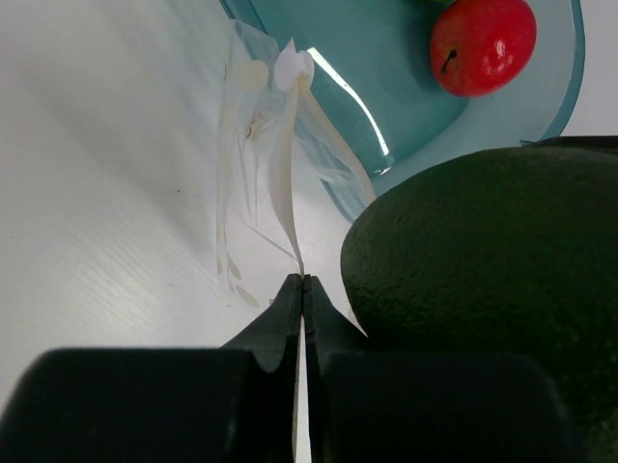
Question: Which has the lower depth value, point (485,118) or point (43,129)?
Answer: point (43,129)

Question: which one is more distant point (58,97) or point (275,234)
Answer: point (275,234)

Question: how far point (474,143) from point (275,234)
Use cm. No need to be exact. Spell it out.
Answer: twenty centimetres

